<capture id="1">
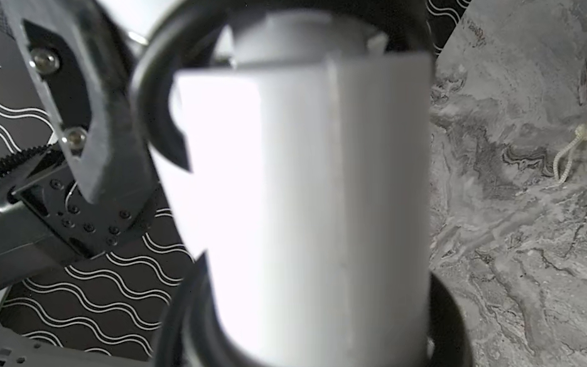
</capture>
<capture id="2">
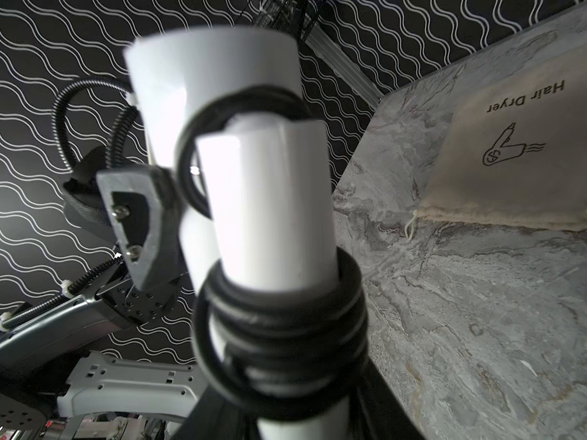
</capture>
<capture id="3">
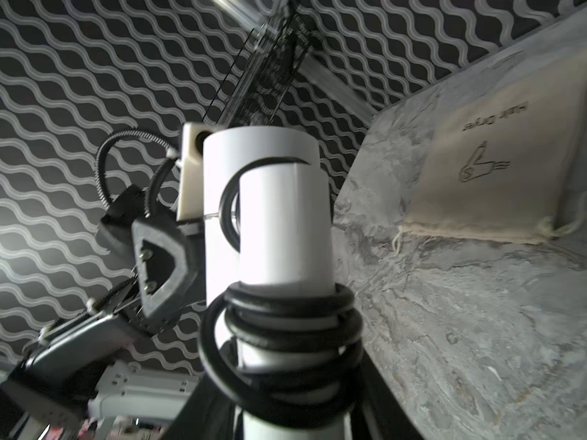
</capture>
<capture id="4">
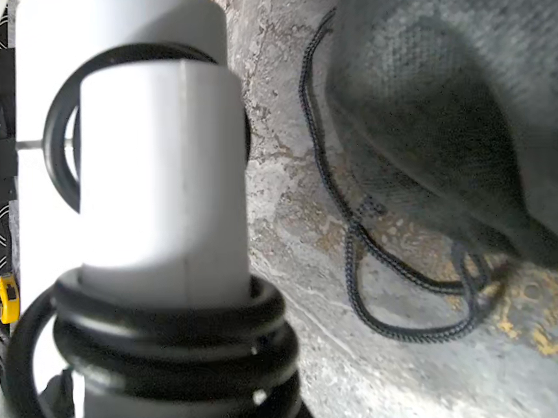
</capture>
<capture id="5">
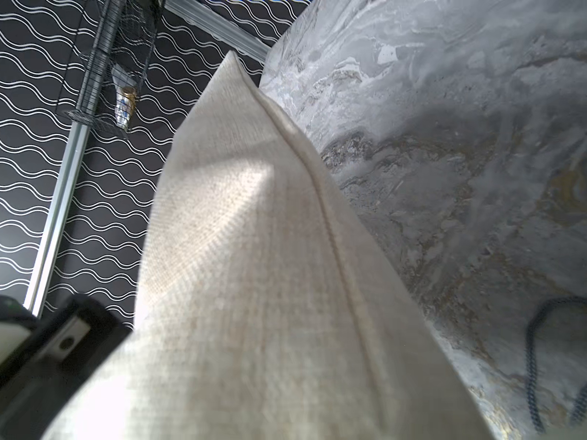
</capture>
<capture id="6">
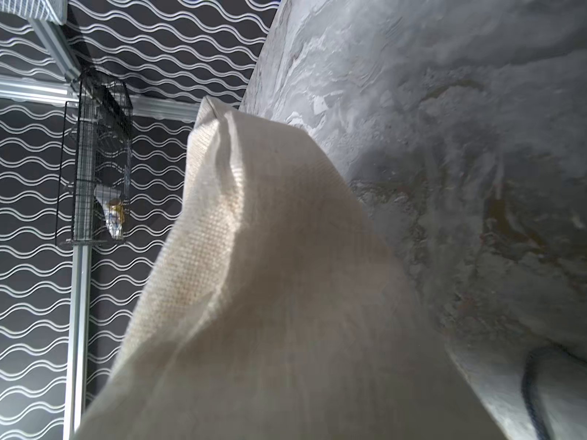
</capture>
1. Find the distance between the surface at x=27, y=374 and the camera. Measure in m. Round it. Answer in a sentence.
Seen from the camera, the surface at x=27, y=374 lies at a depth of 0.52m.
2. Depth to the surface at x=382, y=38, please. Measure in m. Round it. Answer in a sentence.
From the viewpoint of this photo, the surface at x=382, y=38 is 0.20m away.
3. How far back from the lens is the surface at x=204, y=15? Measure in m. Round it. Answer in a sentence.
Along the camera's viewing axis, the surface at x=204, y=15 is 0.46m out.
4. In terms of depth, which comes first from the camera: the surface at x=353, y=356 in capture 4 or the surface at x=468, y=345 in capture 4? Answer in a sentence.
The nearer to the camera, of the surface at x=353, y=356 in capture 4 and the surface at x=468, y=345 in capture 4, is the surface at x=468, y=345 in capture 4.
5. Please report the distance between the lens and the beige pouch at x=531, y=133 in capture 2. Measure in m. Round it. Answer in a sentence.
Along the camera's viewing axis, the beige pouch at x=531, y=133 in capture 2 is 0.31m out.
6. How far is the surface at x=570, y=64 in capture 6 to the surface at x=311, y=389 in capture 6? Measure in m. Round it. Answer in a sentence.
Taking depth into account, the surface at x=570, y=64 in capture 6 and the surface at x=311, y=389 in capture 6 are 0.16m apart.
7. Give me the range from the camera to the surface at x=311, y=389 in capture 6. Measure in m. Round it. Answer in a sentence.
Judging by eye, the surface at x=311, y=389 in capture 6 is 0.06m from the camera.
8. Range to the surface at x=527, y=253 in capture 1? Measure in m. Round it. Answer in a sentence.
From where the picture was taken, the surface at x=527, y=253 in capture 1 is about 0.34m away.
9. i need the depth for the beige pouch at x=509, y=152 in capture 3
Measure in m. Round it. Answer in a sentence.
Judging by eye, the beige pouch at x=509, y=152 in capture 3 is 0.33m from the camera.
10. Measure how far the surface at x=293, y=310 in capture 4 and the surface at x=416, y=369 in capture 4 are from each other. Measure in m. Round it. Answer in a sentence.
Taking depth into account, the surface at x=293, y=310 in capture 4 and the surface at x=416, y=369 in capture 4 are 0.06m apart.
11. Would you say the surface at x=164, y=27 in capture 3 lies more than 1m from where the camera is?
No.
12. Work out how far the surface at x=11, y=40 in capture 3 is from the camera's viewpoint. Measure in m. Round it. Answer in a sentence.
The distance from the camera to the surface at x=11, y=40 in capture 3 is 0.55m.
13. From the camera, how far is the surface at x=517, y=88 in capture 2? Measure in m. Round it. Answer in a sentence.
The camera depth at the surface at x=517, y=88 in capture 2 is 0.36m.
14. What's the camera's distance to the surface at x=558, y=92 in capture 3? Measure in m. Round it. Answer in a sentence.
The distance between the lens and the surface at x=558, y=92 in capture 3 is 0.31m.
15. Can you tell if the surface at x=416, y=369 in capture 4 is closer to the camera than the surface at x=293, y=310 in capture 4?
Yes.
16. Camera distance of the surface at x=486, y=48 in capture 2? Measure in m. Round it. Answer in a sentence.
The surface at x=486, y=48 in capture 2 has a depth from the camera of 0.47m.
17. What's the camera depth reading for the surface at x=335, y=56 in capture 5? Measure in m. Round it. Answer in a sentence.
The estimated depth of the surface at x=335, y=56 in capture 5 from the camera is 0.38m.
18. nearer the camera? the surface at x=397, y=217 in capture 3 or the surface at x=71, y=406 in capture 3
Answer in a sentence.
Of the surface at x=397, y=217 in capture 3 and the surface at x=71, y=406 in capture 3, nearest the camera position is the surface at x=71, y=406 in capture 3.
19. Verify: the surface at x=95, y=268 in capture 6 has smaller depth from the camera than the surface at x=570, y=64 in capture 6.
No.
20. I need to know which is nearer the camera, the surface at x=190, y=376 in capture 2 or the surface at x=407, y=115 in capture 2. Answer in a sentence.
When the surface at x=190, y=376 in capture 2 and the surface at x=407, y=115 in capture 2 are compared by distance to the camera, the closer is the surface at x=190, y=376 in capture 2.
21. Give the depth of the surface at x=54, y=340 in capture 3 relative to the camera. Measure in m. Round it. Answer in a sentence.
Judging by eye, the surface at x=54, y=340 in capture 3 is 0.32m from the camera.
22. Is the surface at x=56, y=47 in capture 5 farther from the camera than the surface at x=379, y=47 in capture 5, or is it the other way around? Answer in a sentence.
Seen from the camera, of the surface at x=56, y=47 in capture 5 and the surface at x=379, y=47 in capture 5 the further one is the surface at x=56, y=47 in capture 5.
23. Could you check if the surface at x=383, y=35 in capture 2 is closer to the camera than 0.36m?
No.
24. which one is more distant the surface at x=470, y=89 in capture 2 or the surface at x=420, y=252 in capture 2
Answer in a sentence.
Seen from the camera, of the surface at x=470, y=89 in capture 2 and the surface at x=420, y=252 in capture 2 the further one is the surface at x=470, y=89 in capture 2.
